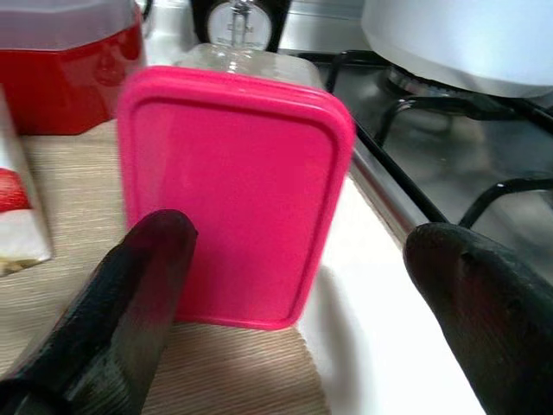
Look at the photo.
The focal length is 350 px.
**What distance separates the pink box from the camera?**
4.1 inches

**What would you say the width of the pink box is?**
2.5 inches

